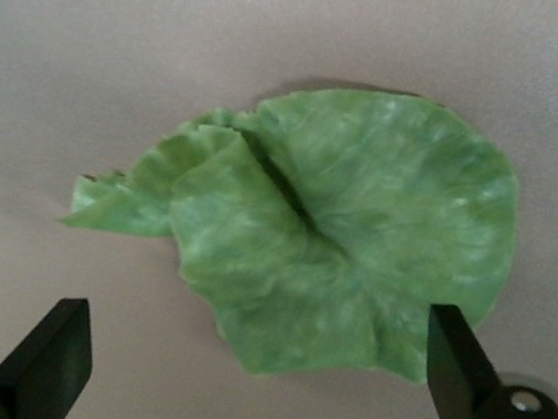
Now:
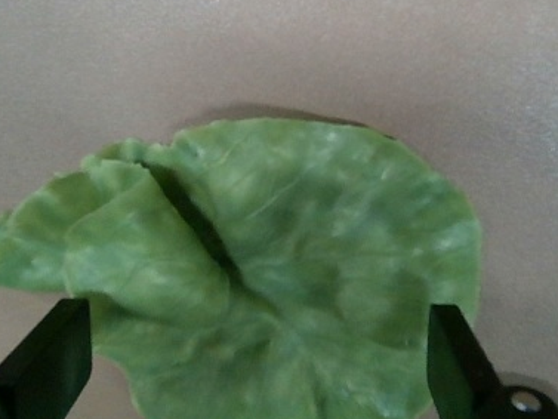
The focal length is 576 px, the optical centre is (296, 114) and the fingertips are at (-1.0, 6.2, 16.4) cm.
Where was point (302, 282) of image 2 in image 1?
[366, 228]
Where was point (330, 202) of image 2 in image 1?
[390, 160]
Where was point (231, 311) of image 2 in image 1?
[307, 251]
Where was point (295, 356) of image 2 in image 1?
[359, 290]
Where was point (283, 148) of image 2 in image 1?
[352, 115]
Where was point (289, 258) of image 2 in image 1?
[354, 207]
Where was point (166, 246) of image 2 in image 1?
[255, 195]
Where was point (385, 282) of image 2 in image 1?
[436, 226]
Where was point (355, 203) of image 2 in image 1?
[411, 161]
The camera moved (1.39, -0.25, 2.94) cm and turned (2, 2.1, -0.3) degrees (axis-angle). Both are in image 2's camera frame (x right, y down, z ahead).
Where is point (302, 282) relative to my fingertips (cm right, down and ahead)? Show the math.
Same point in image 1: (366, 228)
Lens distortion: small
With the camera's turn undone = (366, 228) rotated by (-2, -2.1, 0.3) degrees = (344, 249)
Parallax in x = 344 - 302 = 42 px
Pixels from centre = 344 - 296 = 48 px
Depth = (focal length * move right - pixels from centre * move ahead) / parallax = (576 * 1.39 - 48 * 2.94) / 42 = (800.64 - 141.12) / 42 = 659.52 / 42 = 15.7 cm
Right of the camera = (x - centre x) * depth / focal length = (302 - 296) * 15.7 / 576 = 0.2 cm
Down from the camera = (y - centre y) * depth / focal length = (282 - 114) * 15.7 / 576 = 4.6 cm
Offset = (right, down, depth) - fingertips = (0.2, 4.6, 15.7) - (-1.0, 6.2, 16.4) = (1.2, -1.6, -0.7) cm
If I closed now, would that point be between the fingertips? maybe
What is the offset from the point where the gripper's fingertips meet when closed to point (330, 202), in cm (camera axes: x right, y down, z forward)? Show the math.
Same point in image 1: (390, 160)
Lens distortion: small
With the camera's turn undone = (390, 160) rotated by (-2, -2.1, 0.3) degrees = (368, 180)
Parallax in x = 368 - 330 = 38 px
Pixels from centre = 368 - 296 = 72 px
Depth = (focal length * move right - pixels from centre * move ahead) / parallax = (576 * 1.39 - 72 * 2.94) / 38 = (800.64 - 211.68) / 38 = 588.96 / 38 = 15.5 cm
Right of the camera = (x - centre x) * depth / focal length = (330 - 296) * 15.5 / 576 = 0.9 cm
Down from the camera = (y - centre y) * depth / focal length = (202 - 114) * 15.5 / 576 = 2.4 cm
Offset = (right, down, depth) - fingertips = (0.9, 2.4, 15.5) - (-1.0, 6.2, 16.4) = (1.9, -3.8, -0.9) cm
If I closed now, would that point be between the fingertips? no
